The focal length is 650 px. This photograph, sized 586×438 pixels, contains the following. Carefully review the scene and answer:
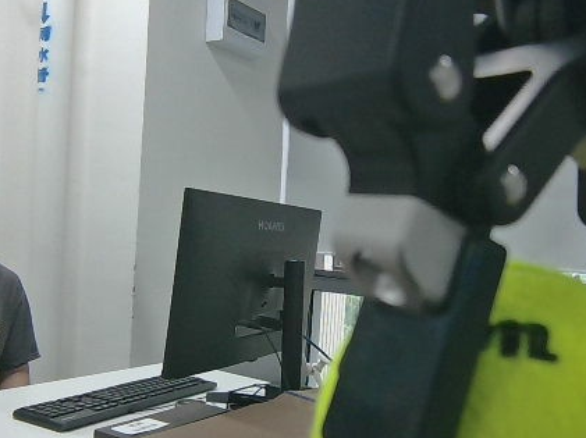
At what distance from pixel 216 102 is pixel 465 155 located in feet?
8.91

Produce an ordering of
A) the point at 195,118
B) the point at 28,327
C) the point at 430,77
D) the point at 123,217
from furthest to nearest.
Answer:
the point at 195,118 → the point at 123,217 → the point at 28,327 → the point at 430,77

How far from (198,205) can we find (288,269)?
25.4 cm

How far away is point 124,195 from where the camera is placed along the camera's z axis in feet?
8.03

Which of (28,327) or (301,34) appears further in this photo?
(28,327)

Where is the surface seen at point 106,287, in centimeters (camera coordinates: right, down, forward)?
(-70.5, 26.0, 247.7)

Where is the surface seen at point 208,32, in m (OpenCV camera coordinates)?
(-0.338, -0.746, 2.681)

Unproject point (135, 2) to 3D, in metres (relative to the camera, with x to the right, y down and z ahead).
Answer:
(-0.573, -0.792, 2.463)

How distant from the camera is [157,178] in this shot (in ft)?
8.18

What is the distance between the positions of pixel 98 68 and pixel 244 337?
1664mm

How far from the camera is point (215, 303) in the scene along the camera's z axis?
3.726 ft

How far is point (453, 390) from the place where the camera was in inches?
3.52

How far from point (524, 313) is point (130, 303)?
241.8 centimetres

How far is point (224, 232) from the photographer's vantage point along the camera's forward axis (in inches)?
45.12

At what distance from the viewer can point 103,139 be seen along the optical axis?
2514 mm

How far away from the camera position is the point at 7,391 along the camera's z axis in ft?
4.64

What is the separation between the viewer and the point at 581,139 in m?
0.10

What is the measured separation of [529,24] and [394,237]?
0.05 m

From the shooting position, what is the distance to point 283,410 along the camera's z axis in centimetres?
100.6

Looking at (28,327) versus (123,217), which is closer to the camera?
(28,327)

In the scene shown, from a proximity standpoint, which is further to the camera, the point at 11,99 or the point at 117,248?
the point at 11,99

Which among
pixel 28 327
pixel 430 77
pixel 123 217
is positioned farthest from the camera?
pixel 123 217

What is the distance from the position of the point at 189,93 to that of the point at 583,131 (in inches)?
102.42
